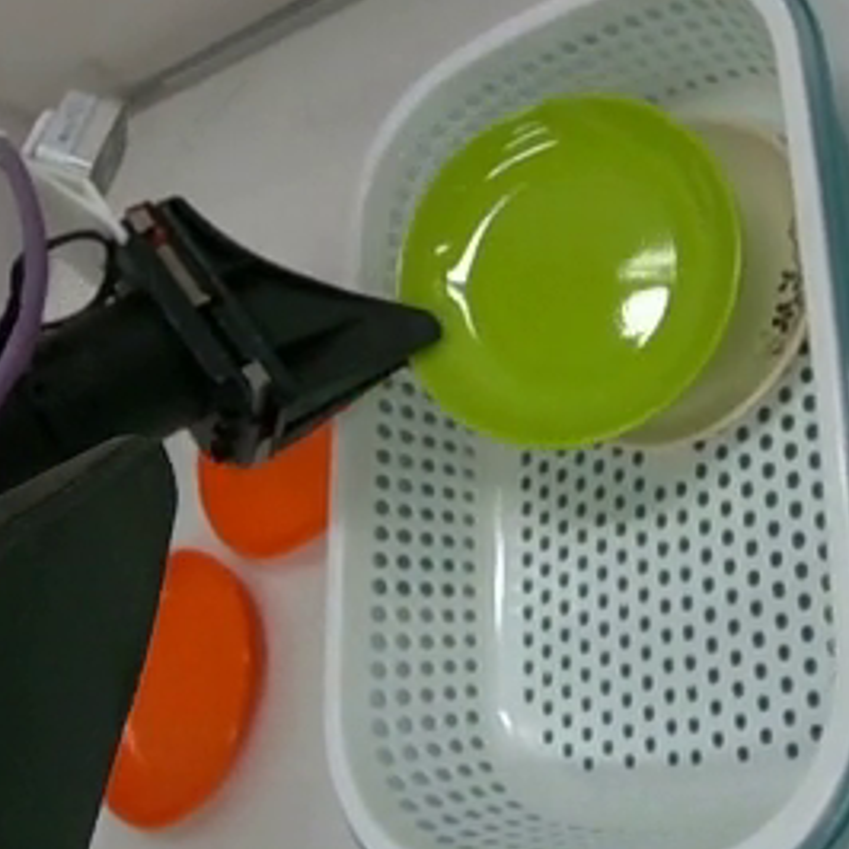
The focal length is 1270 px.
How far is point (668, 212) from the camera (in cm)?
51.1
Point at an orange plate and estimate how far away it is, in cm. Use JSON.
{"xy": [202, 668], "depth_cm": 69.9}
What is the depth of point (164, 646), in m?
0.724
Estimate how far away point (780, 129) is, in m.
0.551
